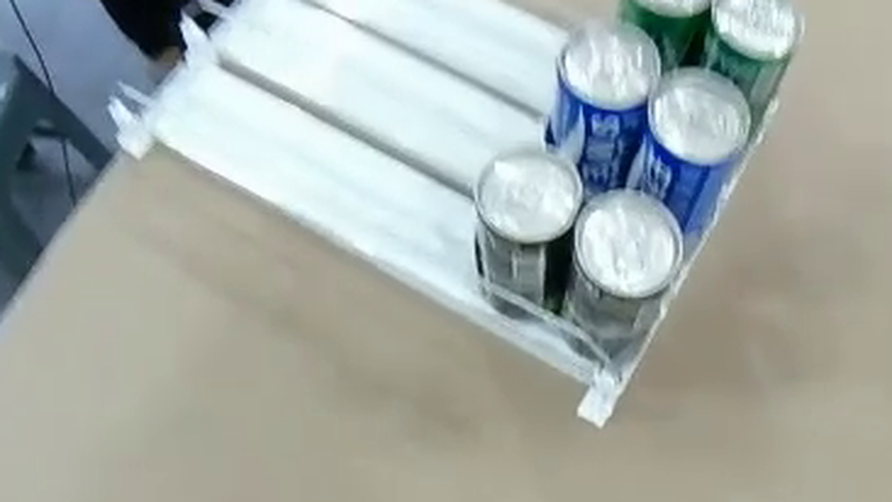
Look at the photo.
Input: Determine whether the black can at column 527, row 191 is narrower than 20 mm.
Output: no
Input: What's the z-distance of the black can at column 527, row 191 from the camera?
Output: Estimated at 42.1 cm.
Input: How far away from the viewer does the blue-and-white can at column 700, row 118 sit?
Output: That's 42.3 cm.
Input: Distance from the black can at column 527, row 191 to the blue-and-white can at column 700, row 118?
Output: The distance is about 9.3 cm.
